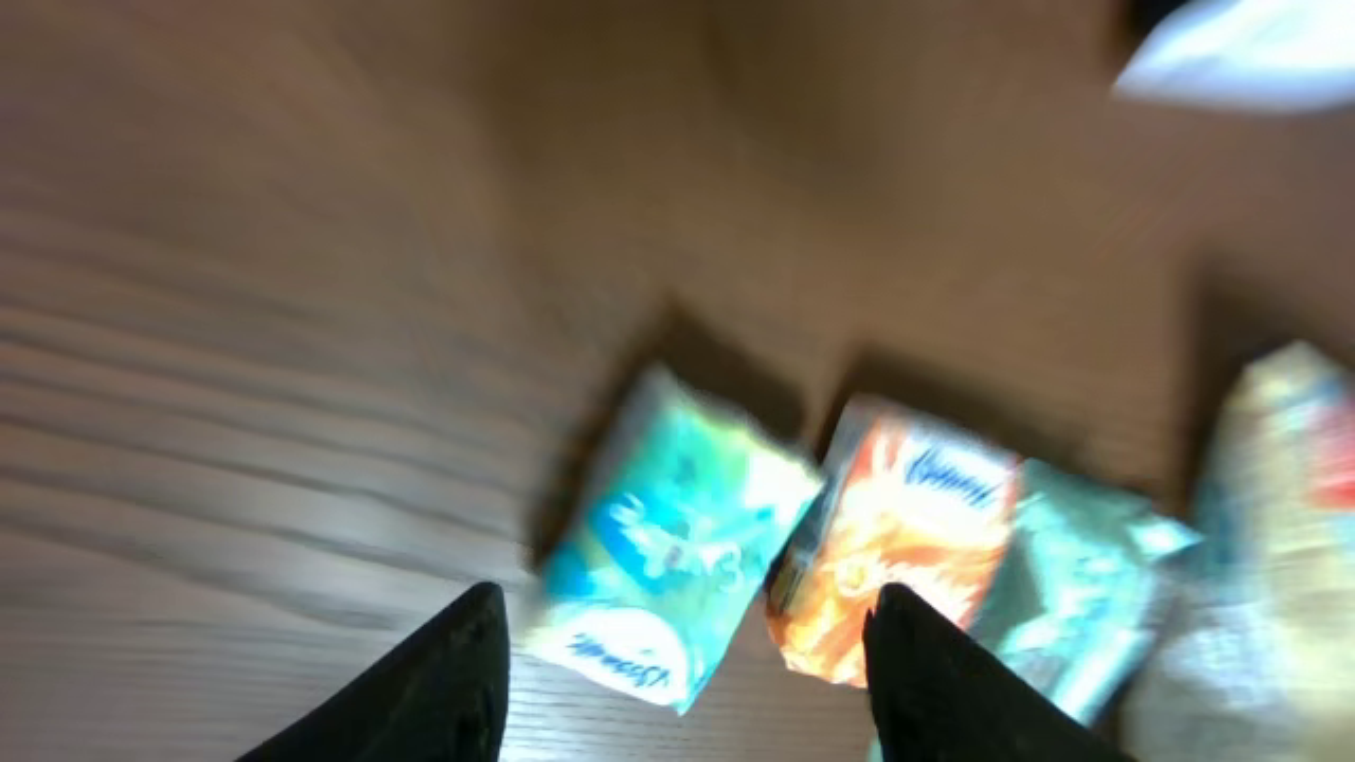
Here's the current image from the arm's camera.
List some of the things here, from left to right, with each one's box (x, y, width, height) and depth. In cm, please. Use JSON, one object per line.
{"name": "teal snack packet", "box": [523, 368, 298, 345], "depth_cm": 16.7}
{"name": "orange snack packet", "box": [769, 398, 251, 290], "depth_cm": 18.3}
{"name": "teal snack packet", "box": [970, 459, 228, 265], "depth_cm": 19.8}
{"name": "white object", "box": [1116, 0, 239, 112], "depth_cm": 17.4}
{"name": "clear plastic snack bag", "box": [1124, 345, 231, 417], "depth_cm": 21.6}

